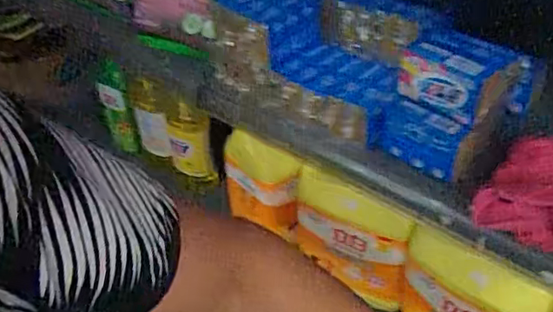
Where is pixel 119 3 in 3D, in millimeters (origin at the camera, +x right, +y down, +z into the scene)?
(-274, -267, 1029)

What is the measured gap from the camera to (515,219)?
0.559m

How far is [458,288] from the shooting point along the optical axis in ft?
2.439

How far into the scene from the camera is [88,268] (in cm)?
24.4

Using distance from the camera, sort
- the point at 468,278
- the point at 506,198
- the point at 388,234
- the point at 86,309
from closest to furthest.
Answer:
the point at 86,309, the point at 506,198, the point at 468,278, the point at 388,234

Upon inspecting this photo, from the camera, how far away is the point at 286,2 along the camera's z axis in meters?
0.819

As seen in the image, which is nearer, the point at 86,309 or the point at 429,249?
the point at 86,309

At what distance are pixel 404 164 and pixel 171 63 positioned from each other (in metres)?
0.434

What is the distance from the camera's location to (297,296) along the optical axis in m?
0.353

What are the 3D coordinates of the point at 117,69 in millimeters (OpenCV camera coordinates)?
(-267, -147, 993)

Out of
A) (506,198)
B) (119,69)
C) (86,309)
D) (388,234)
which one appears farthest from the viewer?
(119,69)

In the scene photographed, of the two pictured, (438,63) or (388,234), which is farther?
(388,234)

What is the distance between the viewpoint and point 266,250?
35.3 centimetres

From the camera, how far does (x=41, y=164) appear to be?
22.1 cm

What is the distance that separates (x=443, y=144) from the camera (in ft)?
2.152

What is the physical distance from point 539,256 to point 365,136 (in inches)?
10.16

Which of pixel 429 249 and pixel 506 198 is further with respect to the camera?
pixel 429 249

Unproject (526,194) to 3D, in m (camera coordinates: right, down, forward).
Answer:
(0.260, 0.040, 0.575)

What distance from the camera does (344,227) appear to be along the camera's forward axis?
0.852 meters

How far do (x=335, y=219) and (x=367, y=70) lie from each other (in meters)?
0.237

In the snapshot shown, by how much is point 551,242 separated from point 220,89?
0.522m

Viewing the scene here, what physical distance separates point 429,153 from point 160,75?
0.484m

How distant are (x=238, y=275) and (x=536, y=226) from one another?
0.346m
